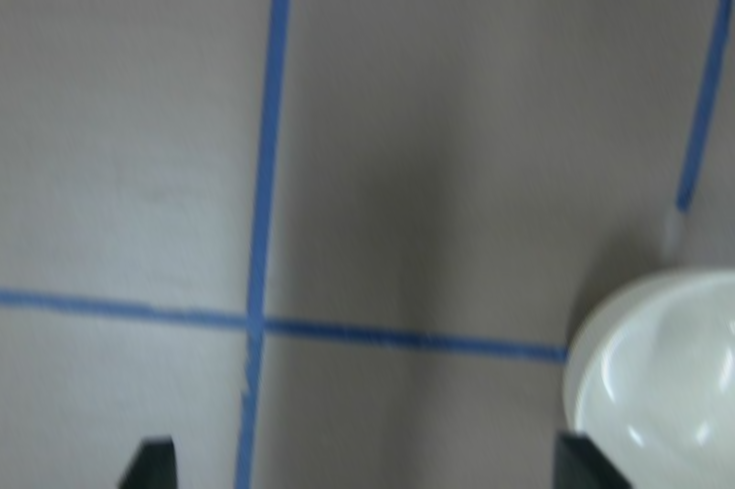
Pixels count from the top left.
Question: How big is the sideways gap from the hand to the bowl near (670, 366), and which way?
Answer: right: 206 mm

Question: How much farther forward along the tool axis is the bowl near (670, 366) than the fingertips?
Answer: 217 mm

